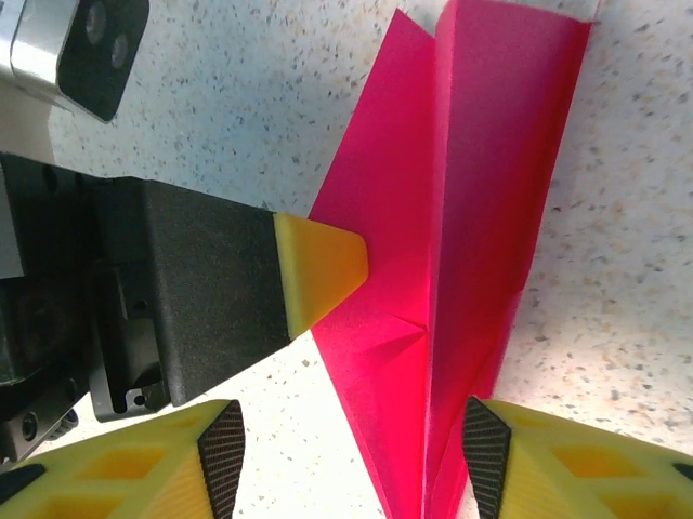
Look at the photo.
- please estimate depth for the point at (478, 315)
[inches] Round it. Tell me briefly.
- From the viewpoint of this photo, the point at (478, 315) is 5 inches away.
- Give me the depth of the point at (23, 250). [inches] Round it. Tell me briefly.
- The distance between the lens and the point at (23, 250) is 3 inches.
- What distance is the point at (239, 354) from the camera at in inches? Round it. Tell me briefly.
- Along the camera's viewing axis, the point at (239, 354) is 4 inches out.
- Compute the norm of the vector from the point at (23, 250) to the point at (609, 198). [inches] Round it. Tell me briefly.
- distance from the point at (23, 250) to the point at (609, 198) is roughly 6 inches
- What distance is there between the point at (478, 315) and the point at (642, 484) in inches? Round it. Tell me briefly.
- As the crow flies, the point at (478, 315) to the point at (642, 484) is 3 inches.
